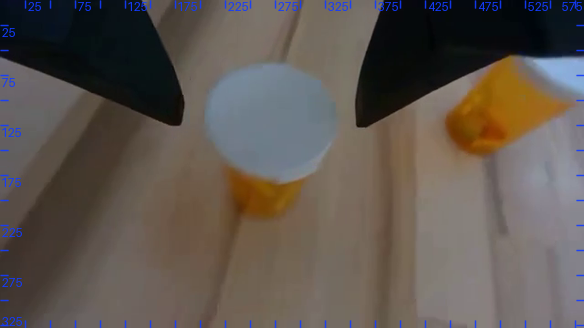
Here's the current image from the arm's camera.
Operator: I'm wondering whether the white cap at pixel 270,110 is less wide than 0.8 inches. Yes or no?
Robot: No
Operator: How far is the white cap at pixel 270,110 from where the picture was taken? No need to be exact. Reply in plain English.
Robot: Estimated at 4 inches.
